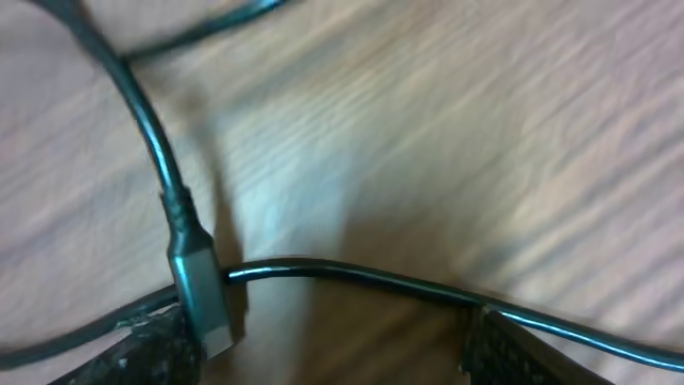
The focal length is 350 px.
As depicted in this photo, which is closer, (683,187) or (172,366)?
(172,366)

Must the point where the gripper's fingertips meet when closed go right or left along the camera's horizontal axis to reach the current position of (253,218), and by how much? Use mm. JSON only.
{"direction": "left", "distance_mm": 25}

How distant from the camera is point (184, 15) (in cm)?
11.1

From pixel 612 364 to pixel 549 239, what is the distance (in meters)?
0.04

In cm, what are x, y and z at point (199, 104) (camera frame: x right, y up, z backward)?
(-4.3, 2.7, -10.7)

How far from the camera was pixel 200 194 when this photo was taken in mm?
103

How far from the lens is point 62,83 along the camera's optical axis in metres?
0.11

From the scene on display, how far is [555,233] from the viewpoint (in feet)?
0.32

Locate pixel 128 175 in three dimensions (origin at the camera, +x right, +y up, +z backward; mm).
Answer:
(-64, 4, -105)

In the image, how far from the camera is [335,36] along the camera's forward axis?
10.9cm

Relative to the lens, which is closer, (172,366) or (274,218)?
(172,366)

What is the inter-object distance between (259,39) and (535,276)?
0.358ft

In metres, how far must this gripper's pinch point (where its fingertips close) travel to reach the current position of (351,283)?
0.01

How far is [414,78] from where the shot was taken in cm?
10.6

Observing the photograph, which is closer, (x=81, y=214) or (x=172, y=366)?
(x=172, y=366)

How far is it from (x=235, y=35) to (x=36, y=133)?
7.0cm

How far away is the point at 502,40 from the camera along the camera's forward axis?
10.6 cm

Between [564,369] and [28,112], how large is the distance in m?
0.16

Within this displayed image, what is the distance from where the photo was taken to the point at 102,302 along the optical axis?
10.0 centimetres

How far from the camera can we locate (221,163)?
10.4cm

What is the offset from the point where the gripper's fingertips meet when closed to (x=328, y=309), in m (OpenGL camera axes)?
(-0.003, 0.002, -0.002)

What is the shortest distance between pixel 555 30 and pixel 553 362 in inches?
3.78

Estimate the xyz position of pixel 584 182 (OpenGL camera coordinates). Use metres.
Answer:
(0.071, 0.002, -0.100)

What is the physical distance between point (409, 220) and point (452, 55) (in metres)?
0.05
